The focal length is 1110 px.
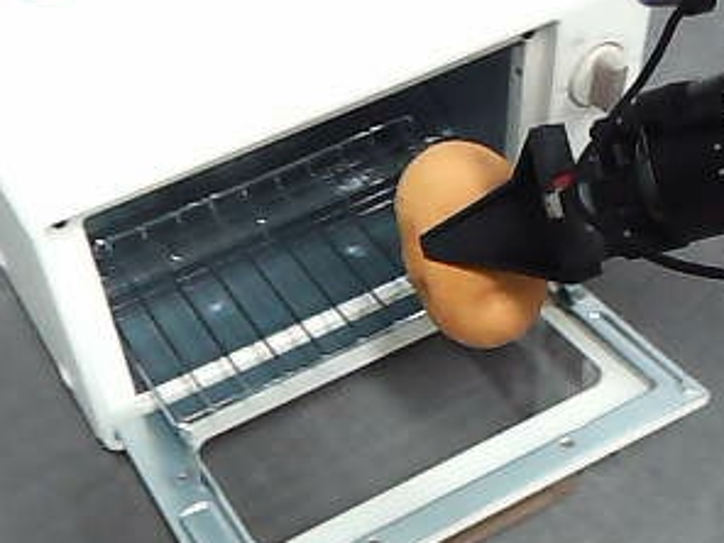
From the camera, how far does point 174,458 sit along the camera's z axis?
0.596 metres

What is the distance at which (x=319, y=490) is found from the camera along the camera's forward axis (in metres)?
0.631

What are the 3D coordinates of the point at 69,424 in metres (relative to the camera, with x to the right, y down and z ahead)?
(-0.181, 0.094, 0.675)

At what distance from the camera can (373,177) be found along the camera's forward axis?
764 millimetres

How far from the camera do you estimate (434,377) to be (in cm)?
68.8

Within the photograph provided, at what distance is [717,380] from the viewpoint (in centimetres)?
67.8

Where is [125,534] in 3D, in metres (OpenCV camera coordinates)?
(-0.134, 0.149, 0.614)

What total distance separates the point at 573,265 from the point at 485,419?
174 millimetres

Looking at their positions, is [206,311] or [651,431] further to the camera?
[206,311]

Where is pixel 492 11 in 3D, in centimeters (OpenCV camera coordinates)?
(6.6, -13.1, 59.3)

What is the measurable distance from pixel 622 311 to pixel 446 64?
0.231 metres

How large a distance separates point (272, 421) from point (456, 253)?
17.8 centimetres

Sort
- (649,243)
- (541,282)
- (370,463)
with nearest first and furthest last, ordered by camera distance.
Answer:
(649,243), (541,282), (370,463)

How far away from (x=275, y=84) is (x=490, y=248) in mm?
133

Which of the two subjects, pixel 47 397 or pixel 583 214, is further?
pixel 47 397

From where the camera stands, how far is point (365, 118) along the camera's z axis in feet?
2.567

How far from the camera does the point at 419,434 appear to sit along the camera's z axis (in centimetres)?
65.7

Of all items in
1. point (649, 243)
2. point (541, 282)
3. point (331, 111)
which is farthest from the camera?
point (541, 282)

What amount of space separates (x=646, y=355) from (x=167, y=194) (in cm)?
32.9

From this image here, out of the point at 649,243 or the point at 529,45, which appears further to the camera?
the point at 529,45

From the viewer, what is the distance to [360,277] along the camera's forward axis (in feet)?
2.297

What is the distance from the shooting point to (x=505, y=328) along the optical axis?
0.589m

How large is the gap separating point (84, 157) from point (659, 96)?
25.7 cm
